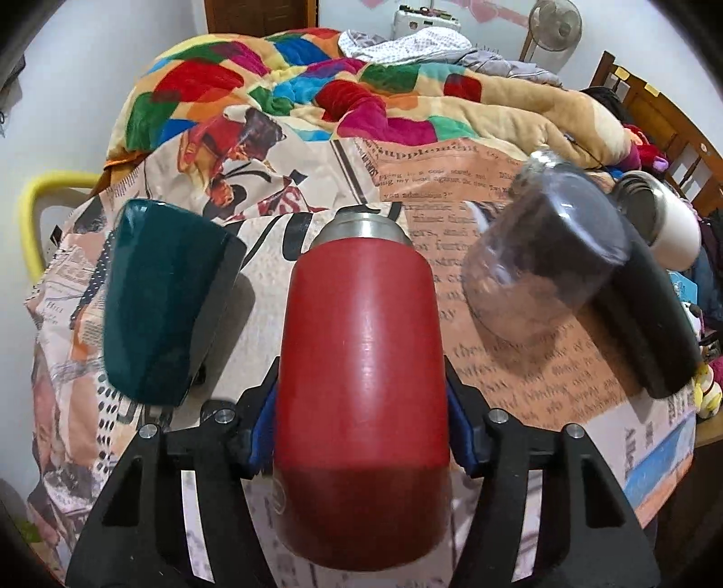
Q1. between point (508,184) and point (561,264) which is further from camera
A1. point (508,184)

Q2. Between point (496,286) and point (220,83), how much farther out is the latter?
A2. 210 millimetres

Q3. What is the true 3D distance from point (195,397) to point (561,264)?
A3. 192 millimetres

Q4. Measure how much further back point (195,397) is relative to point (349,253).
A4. 35 millimetres

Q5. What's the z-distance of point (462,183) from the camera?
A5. 317 millimetres

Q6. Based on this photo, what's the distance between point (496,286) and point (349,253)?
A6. 83 millimetres

